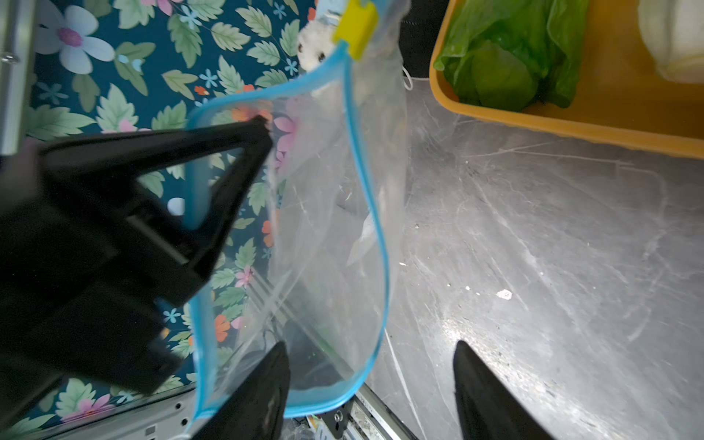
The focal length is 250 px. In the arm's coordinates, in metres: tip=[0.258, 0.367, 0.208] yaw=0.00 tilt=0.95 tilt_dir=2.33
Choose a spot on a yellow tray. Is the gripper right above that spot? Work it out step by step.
Yellow tray: at (631, 110)
Going straight down, the gripper lands at: (509, 298)
Gap right in the image ≈ 0.098 m
Gap up in the image ≈ 0.140 m
Image right, in the arm's axes = (cos(yaw), sin(yaw)) = (cos(0.00), sin(0.00)) = (1.000, 0.000)
Image up, in the arm's axes = (-sin(yaw), cos(yaw)) = (0.000, 1.000)
Move = gap right * image right + gap up * image up = 0.098 * (1.000, 0.000) + 0.140 * (0.000, 1.000) = (0.098, 0.140) m
Target = tip + move = (0.258, 0.367) + (0.098, 0.140) = (0.356, 0.507) m
Length of the move = sqrt(0.098^2 + 0.140^2) = 0.171 m
Lined up (within 0.02 m)? 0.171 >= 0.02, so no
